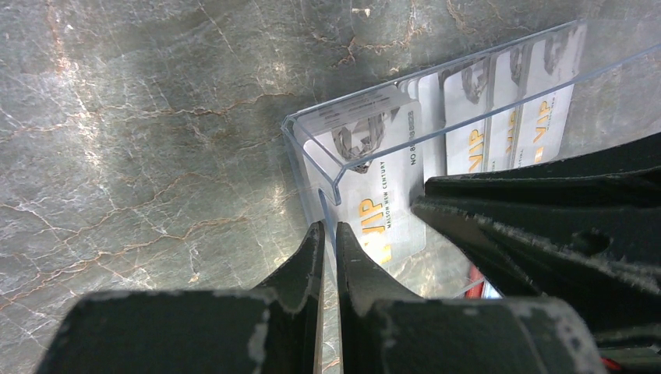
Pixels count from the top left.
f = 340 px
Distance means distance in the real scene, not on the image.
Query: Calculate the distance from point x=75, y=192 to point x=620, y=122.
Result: 37.0 centimetres
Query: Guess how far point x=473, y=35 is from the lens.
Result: 17.6 centimetres
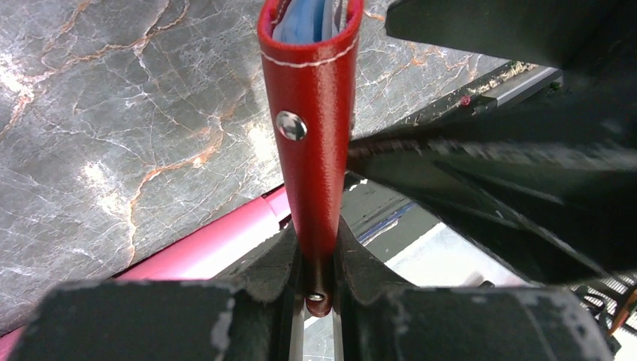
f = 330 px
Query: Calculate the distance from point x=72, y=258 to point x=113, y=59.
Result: 11.0 centimetres
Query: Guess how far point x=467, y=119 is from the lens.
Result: 8.4 centimetres
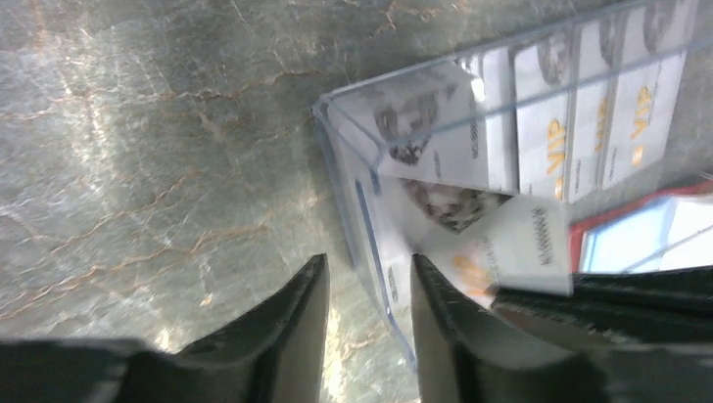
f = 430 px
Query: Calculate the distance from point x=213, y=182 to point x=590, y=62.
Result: 17.4 centimetres
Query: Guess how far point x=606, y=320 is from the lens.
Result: 10.7 centimetres
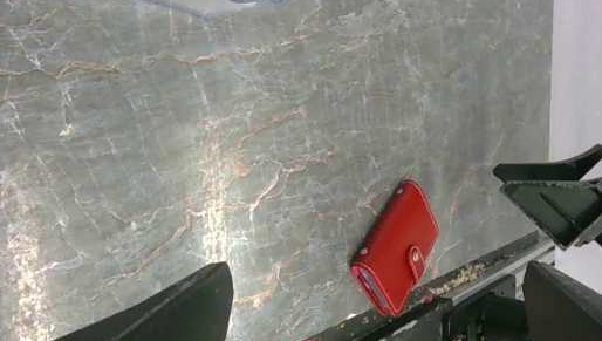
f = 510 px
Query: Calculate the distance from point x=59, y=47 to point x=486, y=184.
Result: 49.4 centimetres
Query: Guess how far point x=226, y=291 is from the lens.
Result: 14.4 centimetres
